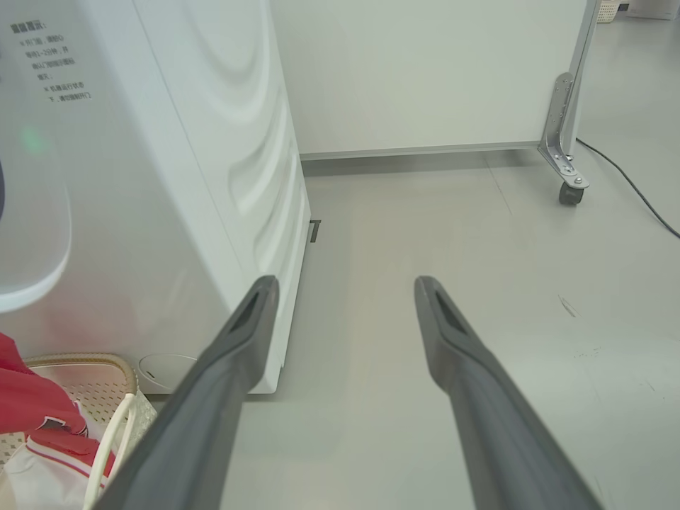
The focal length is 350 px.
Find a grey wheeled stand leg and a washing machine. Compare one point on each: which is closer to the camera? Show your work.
Grey wheeled stand leg: at (574, 186), depth ≈ 68.8 cm
Washing machine: at (117, 210), depth ≈ 26.4 cm
Compare the depths: 26.4 < 68.8
Answer: washing machine
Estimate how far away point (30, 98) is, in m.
0.212
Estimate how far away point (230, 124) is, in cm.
37.3
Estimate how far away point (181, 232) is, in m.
0.278
